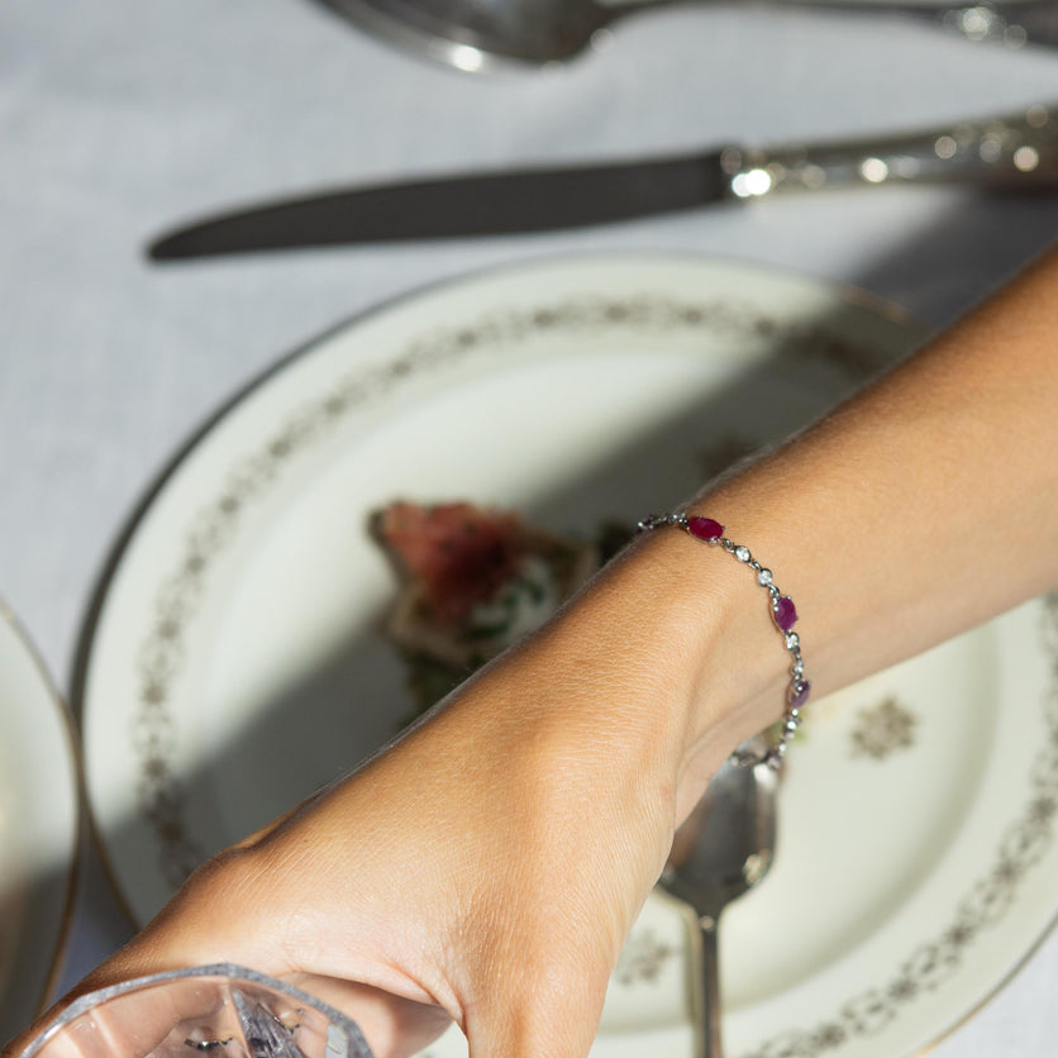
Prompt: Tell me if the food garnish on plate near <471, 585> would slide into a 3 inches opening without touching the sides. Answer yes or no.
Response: yes

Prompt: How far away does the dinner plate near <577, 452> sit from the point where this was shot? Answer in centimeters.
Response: ~52.9 centimeters

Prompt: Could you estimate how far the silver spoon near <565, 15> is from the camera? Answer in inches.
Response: ~22.7 inches

